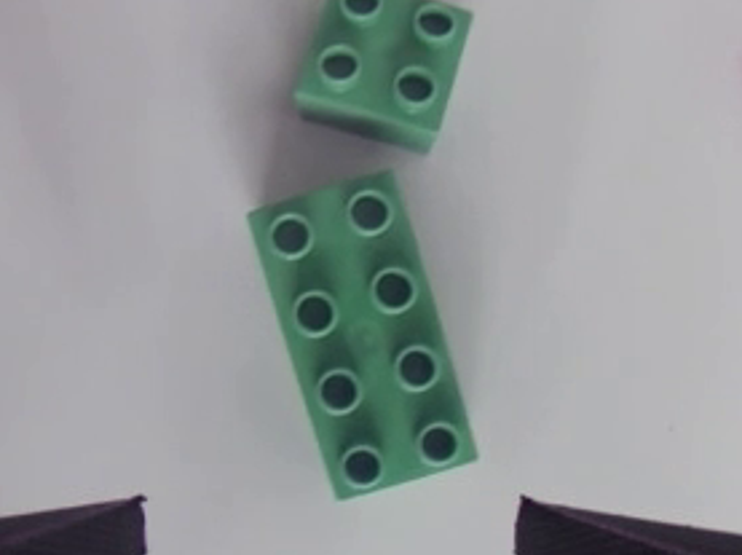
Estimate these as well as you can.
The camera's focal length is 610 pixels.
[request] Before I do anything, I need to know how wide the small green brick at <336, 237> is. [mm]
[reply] Around 30 mm across.
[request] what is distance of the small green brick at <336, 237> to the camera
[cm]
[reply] Approximately 11.8 cm.
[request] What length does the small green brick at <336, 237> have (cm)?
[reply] Around 6.1 cm long.
